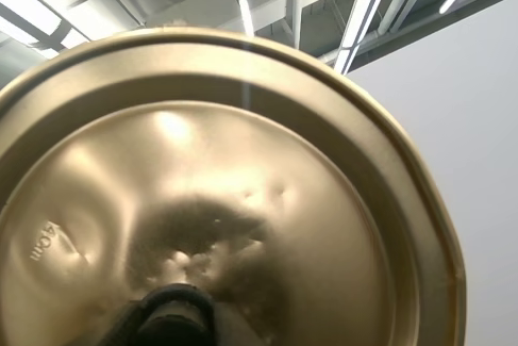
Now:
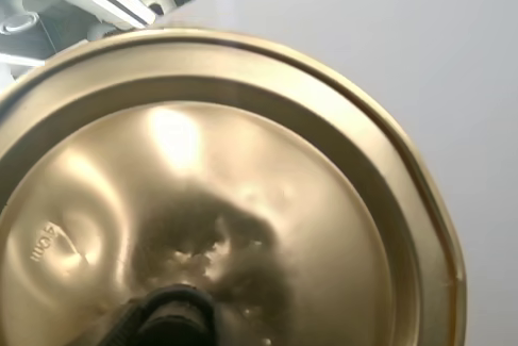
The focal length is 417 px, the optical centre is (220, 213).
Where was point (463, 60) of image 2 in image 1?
[473, 130]
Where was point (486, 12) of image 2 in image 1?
[493, 87]
